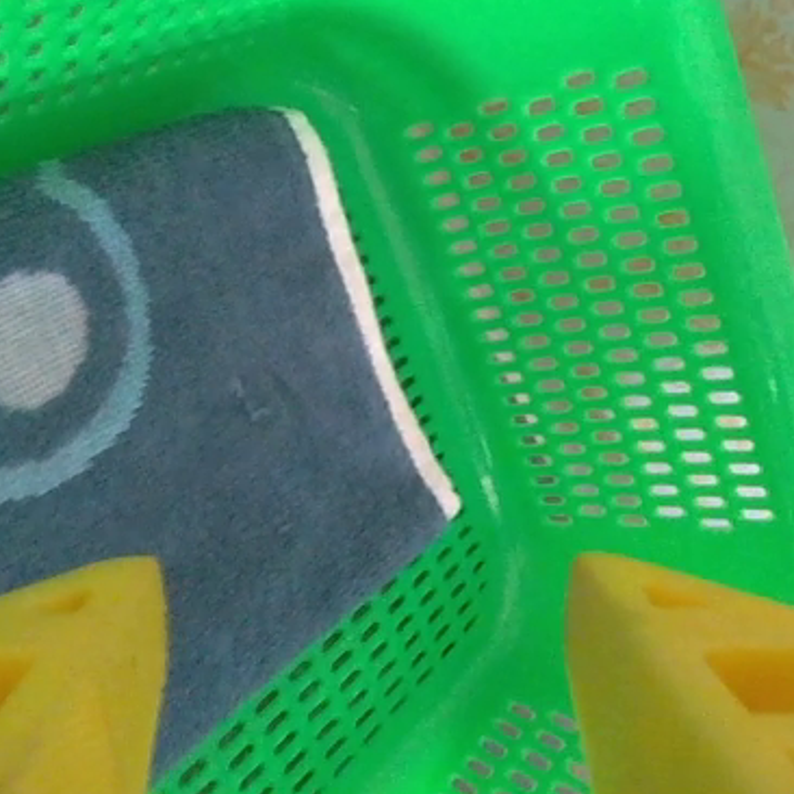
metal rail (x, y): Not in frame
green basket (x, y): (617, 328)
